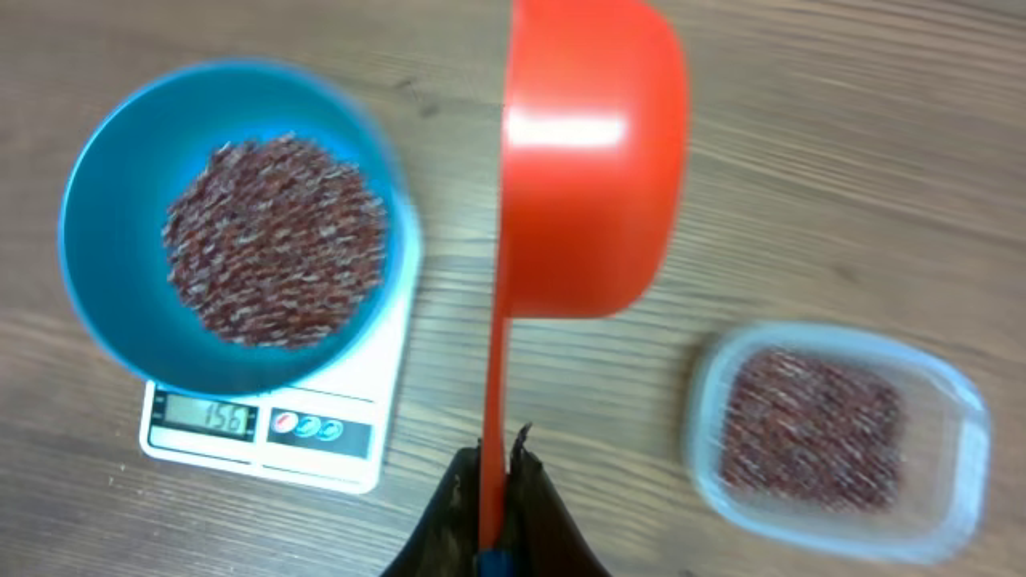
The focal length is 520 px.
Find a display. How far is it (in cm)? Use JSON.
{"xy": [201, 414], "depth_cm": 32.8}
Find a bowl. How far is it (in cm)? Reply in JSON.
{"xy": [230, 101], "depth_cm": 28.0}
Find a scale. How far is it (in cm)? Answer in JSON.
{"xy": [300, 435], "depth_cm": 32.8}
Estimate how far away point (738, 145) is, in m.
0.37
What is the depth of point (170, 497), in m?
0.34
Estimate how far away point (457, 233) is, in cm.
35.9
